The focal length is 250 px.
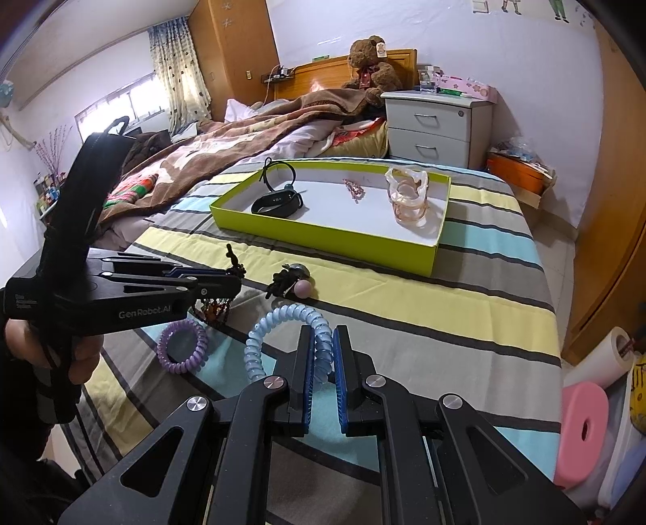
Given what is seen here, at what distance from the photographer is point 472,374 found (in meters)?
0.13

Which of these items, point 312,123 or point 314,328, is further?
point 312,123

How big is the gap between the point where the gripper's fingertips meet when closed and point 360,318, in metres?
0.06

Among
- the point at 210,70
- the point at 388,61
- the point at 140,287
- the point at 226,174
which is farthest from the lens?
the point at 210,70

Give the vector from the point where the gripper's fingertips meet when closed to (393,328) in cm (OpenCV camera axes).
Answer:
(5.1, 0.5, 4.1)

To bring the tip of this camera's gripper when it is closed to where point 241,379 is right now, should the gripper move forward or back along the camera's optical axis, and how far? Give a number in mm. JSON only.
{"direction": "forward", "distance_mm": 30}

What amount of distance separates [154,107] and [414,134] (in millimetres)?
2735

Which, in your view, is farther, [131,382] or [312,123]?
[312,123]

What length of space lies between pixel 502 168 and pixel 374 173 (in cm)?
97.0

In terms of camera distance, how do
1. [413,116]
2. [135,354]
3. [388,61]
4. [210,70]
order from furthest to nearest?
[210,70] → [388,61] → [413,116] → [135,354]

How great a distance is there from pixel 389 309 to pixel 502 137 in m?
1.32

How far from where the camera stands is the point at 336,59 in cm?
127.0

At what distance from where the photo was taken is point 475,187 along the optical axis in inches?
11.80

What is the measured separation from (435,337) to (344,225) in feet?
0.51

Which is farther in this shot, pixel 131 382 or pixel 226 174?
pixel 226 174

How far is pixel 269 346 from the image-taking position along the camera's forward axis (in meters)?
0.18

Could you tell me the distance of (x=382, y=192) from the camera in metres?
0.31

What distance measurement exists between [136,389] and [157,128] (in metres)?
2.96

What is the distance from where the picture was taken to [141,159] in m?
1.74

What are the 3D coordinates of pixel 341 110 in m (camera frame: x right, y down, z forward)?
(0.096, -0.748, 0.985)

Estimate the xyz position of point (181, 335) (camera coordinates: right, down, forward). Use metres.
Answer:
(-0.125, 0.058, 0.194)

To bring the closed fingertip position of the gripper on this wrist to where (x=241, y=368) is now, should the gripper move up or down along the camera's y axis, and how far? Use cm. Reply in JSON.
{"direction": "down", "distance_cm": 3.5}

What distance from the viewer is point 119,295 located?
9.2 centimetres

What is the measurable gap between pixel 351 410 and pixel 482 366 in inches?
4.82

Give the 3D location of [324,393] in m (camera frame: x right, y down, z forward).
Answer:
(0.002, 0.078, 0.146)

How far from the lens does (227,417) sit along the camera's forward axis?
2.40 inches

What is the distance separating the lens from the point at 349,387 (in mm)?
72
